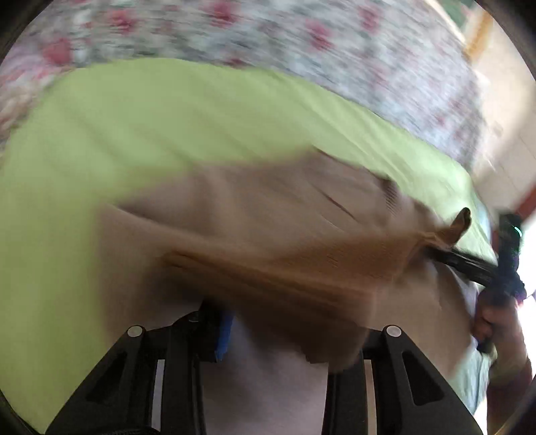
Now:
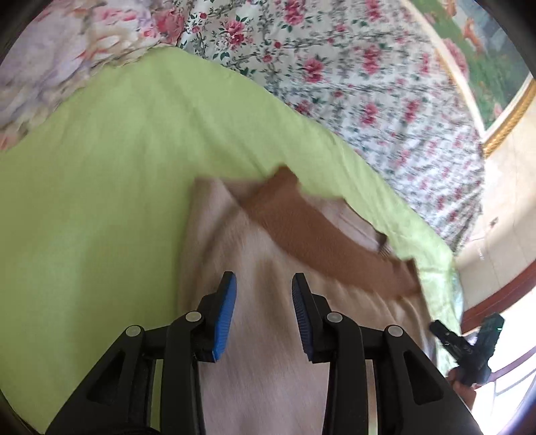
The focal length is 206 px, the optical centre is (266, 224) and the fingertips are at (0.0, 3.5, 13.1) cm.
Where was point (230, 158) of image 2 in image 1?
[147, 162]
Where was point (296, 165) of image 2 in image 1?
[239, 131]
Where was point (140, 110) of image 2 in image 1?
[46, 158]
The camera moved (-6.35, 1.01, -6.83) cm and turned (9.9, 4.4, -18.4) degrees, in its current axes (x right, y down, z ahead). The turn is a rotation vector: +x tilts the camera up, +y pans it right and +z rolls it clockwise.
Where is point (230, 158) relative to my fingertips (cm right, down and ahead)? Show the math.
Same point in image 1: (147, 162)
Lens distortion: too large to triangulate
Estimated depth ≈ 22.9 cm
Right of the camera ≈ -4.1 cm
Down from the camera ≈ -7.7 cm
Offset = (right, down, depth) − fingertips = (-4.1, -7.7, 22.9) − (0.0, 3.5, 13.1) = (-4.1, -11.2, 9.8) cm
If I closed now, would that point be between the fingertips? no
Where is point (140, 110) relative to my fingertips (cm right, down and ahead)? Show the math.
Same point in image 1: (46, 158)
Lens distortion: too large to triangulate
Estimated depth ≈ 18.0 cm
Right of the camera ≈ -14.7 cm
Down from the camera ≈ -13.3 cm
Offset = (right, down, depth) − fingertips = (-14.7, -13.3, 18.0) − (0.0, 3.5, 13.1) = (-14.7, -16.8, 4.9) cm
If I closed now, would that point be between the fingertips? no
